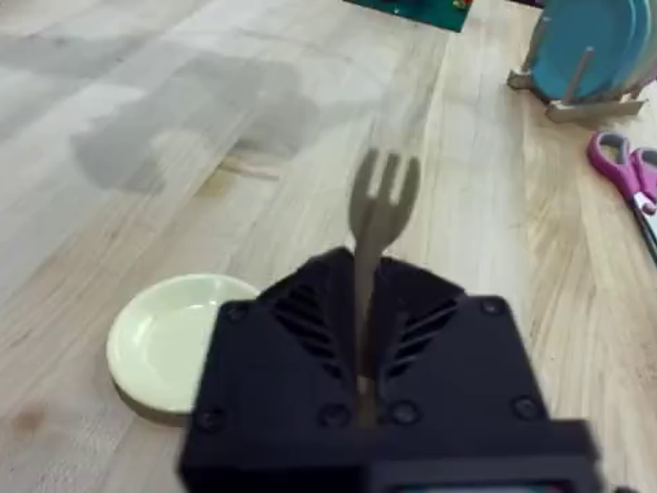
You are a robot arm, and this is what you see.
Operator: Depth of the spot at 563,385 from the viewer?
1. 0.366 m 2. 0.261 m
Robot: 2.
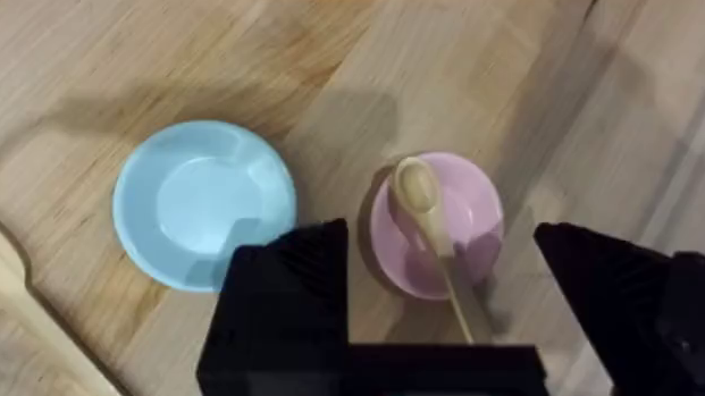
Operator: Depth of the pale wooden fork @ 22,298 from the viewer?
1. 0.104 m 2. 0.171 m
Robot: 2.
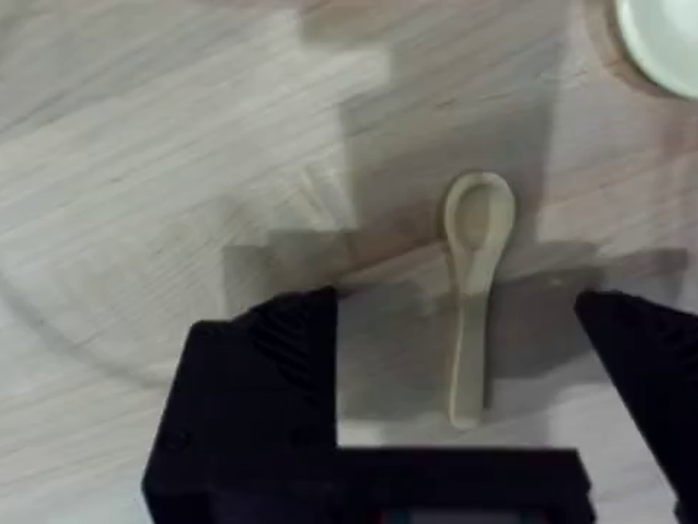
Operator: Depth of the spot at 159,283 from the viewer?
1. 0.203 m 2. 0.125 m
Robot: 1.
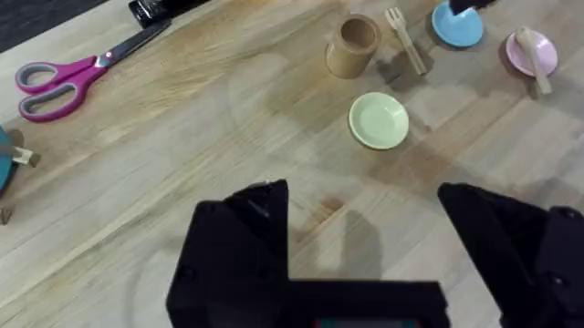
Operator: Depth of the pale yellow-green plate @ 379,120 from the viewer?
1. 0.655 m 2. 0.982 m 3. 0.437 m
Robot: 3.
